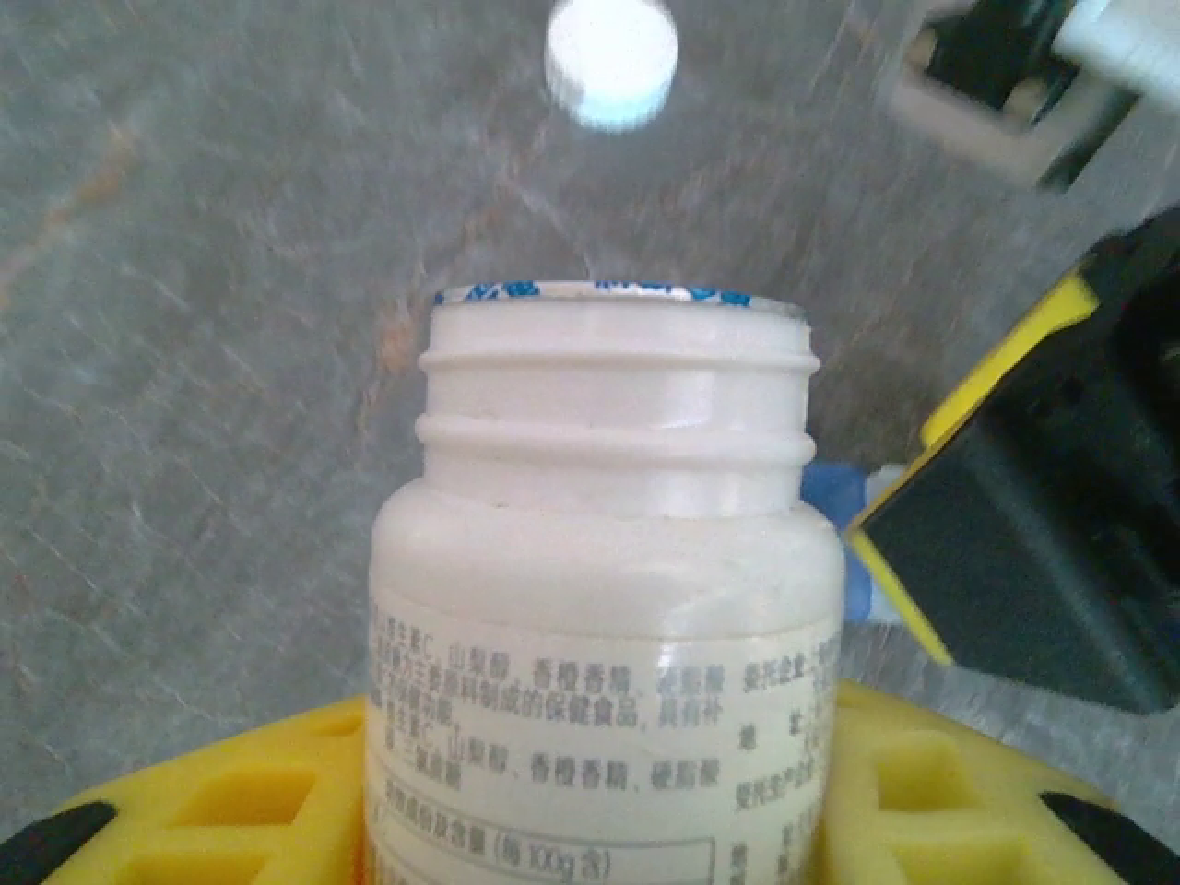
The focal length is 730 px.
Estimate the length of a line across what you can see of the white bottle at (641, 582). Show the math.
Real span: about 4.2 cm
Edges: (369, 582), (843, 582)
Span in the image = 843 - 369 = 474 px
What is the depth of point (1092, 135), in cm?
11.4
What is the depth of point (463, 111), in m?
0.23
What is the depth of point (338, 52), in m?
0.23
